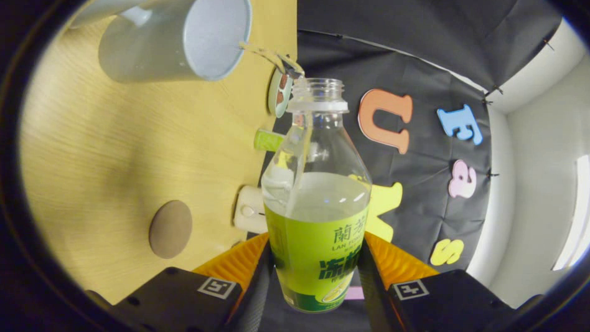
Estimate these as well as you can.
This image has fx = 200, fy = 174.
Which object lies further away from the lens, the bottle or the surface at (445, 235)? surface at (445, 235)
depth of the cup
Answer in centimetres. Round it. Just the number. 7
